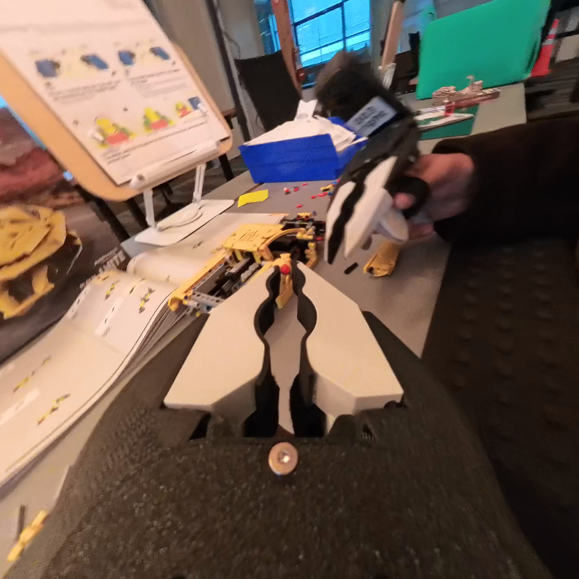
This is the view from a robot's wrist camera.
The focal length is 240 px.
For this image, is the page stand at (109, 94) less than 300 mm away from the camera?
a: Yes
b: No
b
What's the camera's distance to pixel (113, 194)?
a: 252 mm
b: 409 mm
b
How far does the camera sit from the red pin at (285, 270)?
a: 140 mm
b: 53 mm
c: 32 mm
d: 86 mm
a
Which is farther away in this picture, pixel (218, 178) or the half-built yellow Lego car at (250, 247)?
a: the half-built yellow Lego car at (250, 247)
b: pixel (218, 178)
b
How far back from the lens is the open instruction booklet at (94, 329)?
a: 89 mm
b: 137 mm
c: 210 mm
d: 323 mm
d
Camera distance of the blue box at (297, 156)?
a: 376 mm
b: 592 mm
b
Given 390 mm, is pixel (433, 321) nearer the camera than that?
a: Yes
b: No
a
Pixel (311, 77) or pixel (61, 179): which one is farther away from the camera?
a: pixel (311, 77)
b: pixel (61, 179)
a
